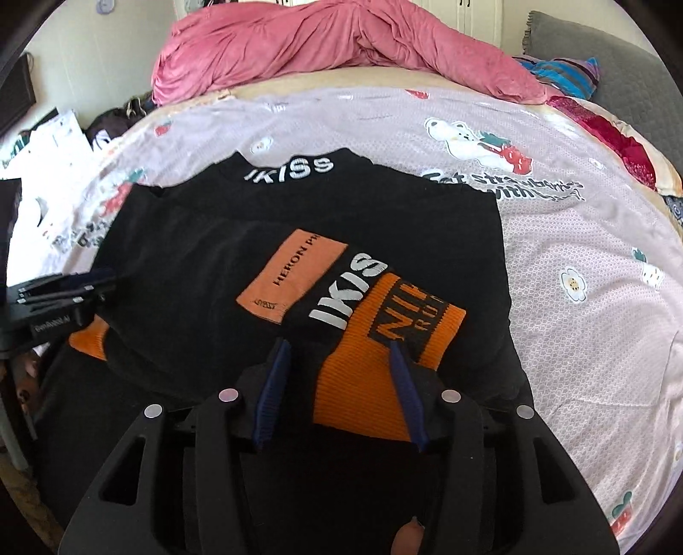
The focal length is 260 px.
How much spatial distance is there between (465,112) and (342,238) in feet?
1.277

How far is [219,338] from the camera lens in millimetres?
140

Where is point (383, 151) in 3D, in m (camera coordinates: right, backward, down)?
(0.049, -0.265, -0.143)

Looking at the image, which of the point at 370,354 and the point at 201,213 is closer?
the point at 370,354

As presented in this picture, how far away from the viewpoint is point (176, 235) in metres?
0.199

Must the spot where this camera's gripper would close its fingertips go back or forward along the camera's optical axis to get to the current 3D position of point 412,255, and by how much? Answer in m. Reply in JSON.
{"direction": "forward", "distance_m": 0.035}

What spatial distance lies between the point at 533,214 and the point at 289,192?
0.751 ft

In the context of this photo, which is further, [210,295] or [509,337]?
[210,295]

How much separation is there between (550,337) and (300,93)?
0.623 m

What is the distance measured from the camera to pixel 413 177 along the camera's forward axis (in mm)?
218

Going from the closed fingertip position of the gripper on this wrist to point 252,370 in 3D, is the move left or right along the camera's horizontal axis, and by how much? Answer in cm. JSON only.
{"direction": "left", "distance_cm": 3.4}

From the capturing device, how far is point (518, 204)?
0.666 feet

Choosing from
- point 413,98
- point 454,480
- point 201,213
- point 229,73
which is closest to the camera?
point 454,480

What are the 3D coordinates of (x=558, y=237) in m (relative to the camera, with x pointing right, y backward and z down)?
(0.197, -0.173, -0.038)

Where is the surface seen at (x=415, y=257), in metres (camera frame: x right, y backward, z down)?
(0.049, -0.162, -0.014)

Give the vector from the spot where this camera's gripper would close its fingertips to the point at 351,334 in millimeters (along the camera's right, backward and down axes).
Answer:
(5, 2, -10)

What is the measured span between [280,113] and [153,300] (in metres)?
0.382

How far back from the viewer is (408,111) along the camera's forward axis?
1.149ft

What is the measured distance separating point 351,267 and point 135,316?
163 mm

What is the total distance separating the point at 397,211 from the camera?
18.9 centimetres

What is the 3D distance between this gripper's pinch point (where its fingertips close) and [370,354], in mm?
16

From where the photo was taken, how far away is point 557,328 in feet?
0.435

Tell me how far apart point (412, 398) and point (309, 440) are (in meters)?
0.057

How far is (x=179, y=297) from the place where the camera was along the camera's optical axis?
0.525 ft

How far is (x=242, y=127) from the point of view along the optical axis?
0.350 meters

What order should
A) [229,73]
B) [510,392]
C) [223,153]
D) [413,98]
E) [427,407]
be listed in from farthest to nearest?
[229,73] > [413,98] > [223,153] > [510,392] > [427,407]
